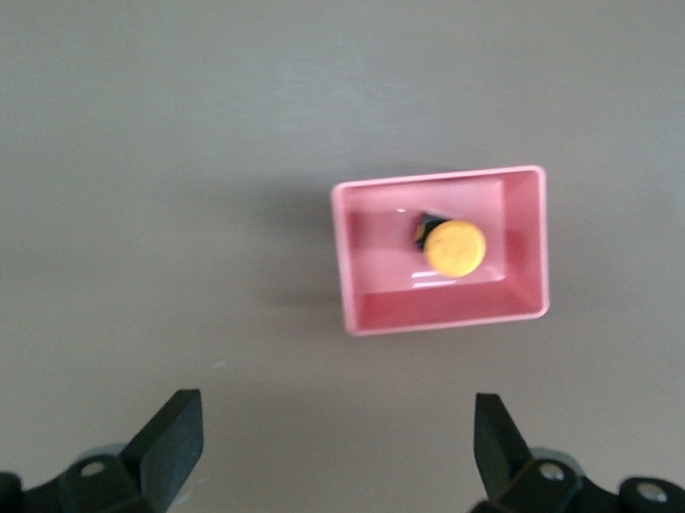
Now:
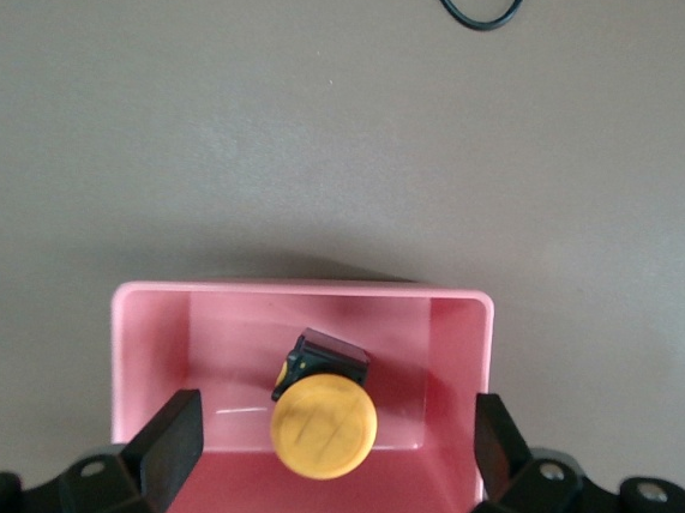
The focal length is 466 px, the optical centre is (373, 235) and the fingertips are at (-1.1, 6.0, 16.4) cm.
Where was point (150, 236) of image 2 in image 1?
[322, 164]
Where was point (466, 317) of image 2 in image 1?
[527, 184]
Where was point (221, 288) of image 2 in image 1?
[384, 181]
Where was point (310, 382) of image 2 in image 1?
[443, 225]
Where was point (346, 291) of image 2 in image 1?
[452, 174]
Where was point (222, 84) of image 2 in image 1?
[351, 59]
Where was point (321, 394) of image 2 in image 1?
[451, 230]
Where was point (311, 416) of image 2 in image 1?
[447, 242]
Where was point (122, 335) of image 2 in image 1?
[340, 213]
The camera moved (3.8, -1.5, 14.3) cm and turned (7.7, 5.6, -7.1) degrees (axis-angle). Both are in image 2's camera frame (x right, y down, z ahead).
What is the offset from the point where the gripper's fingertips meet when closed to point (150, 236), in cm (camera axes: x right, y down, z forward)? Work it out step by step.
Match in image 1: (322, 164)
Lens distortion: small
Corrected for the turn = (322, 164) rotated by (-7.7, -5.6, 7.1) degrees = (282, 218)
Parallax in x = 282 - 150 = 132 px
Pixels from centre = 282 - 373 = -91 px
Depth = (focal length × move right - pixels from centre × move ahead) / parallax = (466 × 3.8 - (-91) × 14.3) / 132 = (1770.8 - (-1301.3)) / 132 = 3072.1 / 132 = 23.3 cm
Right of the camera ≈ -11.3 cm
Down from the camera ≈ 0.1 cm
Offset = (right, down, depth) - fingertips = (-11.3, 0.1, 23.3) - (-1.1, 6.0, 16.4) = (-10.2, -5.9, 6.9) cm
Between the fingers? no
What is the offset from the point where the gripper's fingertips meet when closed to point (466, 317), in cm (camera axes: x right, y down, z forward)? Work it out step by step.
Match in image 1: (527, 184)
Lens distortion: small
Corrected for the turn = (527, 184) rotated by (-7.7, -5.6, 7.1) degrees = (479, 263)
Parallax in y = 263 - 317 = -54 px
Pixels from centre = 263 - 235 = 28 px
Depth = (focal length × move down - pixels from centre × move ahead) / parallax = (466 × (-1.5) - 28 × 14.3) / (-54) = (-699 - 400.4) / (-54) = -1099.4 / (-54) = 20.4 cm
Right of the camera = (x - centre x) × depth / focal length = (466 - 373) × 20.4 / 466 = 4.1 cm
Down from the camera = (y - centre y) × depth / focal length = (317 - 235) × 20.4 / 466 = 3.6 cm
Offset = (right, down, depth) - fingertips = (4.1, 3.6, 20.4) - (-1.1, 6.0, 16.4) = (5.2, -2.4, 4.0) cm
Between the fingers? no
